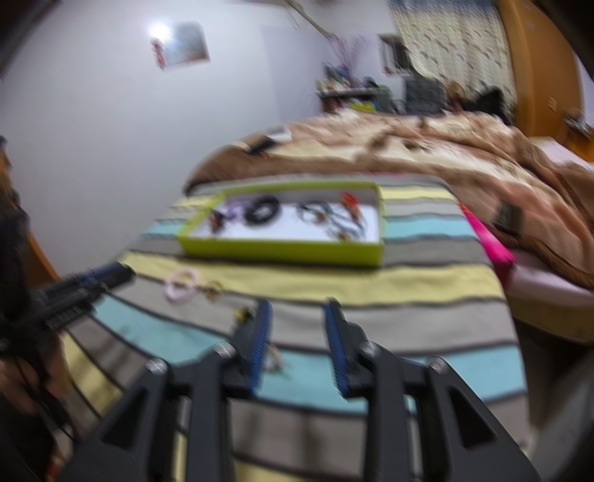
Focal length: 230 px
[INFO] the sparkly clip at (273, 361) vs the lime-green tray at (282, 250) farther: The lime-green tray.
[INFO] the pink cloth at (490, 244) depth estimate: 31.1 centimetres.
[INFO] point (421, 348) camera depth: 15.3 centimetres.
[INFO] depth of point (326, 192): 35.4 centimetres.
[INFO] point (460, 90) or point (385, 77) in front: Point (460, 90).
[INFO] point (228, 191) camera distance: 40.8 centimetres.
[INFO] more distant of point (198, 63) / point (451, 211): Point (198, 63).
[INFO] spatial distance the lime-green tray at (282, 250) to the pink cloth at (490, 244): 38.3 centimetres.
